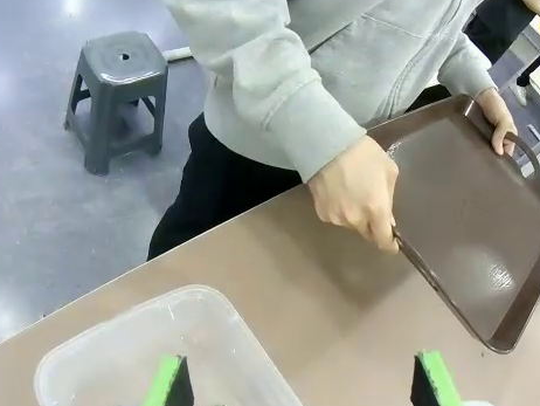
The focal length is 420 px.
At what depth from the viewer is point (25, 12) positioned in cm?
178.9

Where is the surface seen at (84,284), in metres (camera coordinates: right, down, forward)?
(-0.615, 0.259, 1.284)

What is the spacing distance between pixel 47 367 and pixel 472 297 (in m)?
0.445

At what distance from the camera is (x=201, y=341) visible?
0.455 meters

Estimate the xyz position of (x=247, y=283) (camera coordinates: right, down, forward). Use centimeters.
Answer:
(-3.0, 10.2, 53.1)

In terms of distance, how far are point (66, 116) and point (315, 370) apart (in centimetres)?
151.1

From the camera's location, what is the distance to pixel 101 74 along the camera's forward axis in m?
1.240

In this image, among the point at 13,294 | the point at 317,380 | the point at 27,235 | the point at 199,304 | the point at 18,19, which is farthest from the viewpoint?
the point at 18,19

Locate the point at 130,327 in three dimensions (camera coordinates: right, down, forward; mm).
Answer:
(-134, 115, 374)

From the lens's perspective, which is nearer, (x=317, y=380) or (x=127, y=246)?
(x=317, y=380)

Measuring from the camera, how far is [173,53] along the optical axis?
1.926 metres

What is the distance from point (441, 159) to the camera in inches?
21.62

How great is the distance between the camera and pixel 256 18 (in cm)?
36.8

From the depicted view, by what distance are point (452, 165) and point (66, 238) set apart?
4.112 ft

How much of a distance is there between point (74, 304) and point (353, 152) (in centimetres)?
34.4

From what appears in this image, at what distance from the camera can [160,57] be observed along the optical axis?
1370 mm

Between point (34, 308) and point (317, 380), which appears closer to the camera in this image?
point (317, 380)

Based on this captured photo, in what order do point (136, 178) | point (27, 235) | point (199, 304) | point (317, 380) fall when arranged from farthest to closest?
point (136, 178) → point (27, 235) → point (317, 380) → point (199, 304)

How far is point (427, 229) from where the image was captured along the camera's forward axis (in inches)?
18.49

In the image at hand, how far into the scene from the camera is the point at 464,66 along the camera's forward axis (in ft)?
2.060

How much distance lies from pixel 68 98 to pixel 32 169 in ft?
1.256

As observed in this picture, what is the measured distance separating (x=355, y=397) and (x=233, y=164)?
1.283 feet
